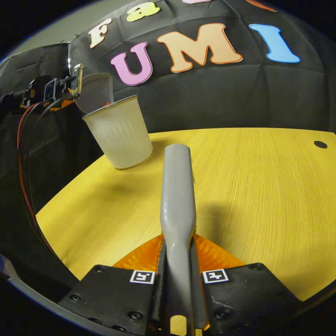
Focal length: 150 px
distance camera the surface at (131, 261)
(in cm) I'd estimate 7.6 centimetres.
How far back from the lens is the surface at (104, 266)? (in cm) About 6.3 centimetres from the camera.
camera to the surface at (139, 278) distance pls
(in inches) 2.1 inches from the camera.
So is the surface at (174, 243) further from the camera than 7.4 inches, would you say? no
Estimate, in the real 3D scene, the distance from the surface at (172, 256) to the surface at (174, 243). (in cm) Somewhere around 1.1 centimetres.
